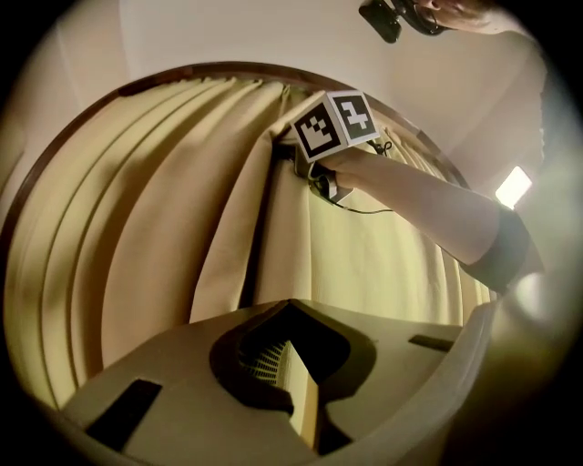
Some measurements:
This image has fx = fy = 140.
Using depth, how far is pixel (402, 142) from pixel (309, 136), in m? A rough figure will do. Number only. 1.13
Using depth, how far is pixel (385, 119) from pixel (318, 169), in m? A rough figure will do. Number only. 1.14
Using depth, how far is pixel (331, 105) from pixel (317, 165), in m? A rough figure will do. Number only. 0.10
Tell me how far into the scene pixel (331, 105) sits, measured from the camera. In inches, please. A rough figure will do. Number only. 5
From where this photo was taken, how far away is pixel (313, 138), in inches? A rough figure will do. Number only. 6
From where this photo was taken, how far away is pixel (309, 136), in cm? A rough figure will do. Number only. 16
